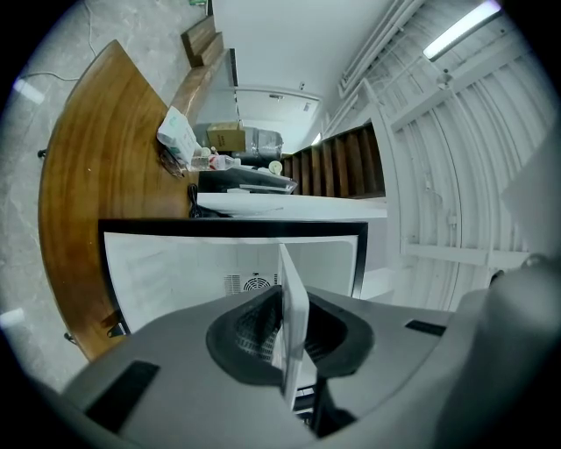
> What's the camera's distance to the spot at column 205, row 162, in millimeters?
457mm.
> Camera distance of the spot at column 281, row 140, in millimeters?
2091mm.
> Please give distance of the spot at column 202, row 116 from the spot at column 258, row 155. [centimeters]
104.3cm.
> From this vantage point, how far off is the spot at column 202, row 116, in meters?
1.199m.
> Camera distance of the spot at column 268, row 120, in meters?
3.204m.
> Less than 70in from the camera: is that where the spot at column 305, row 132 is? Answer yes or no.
No.
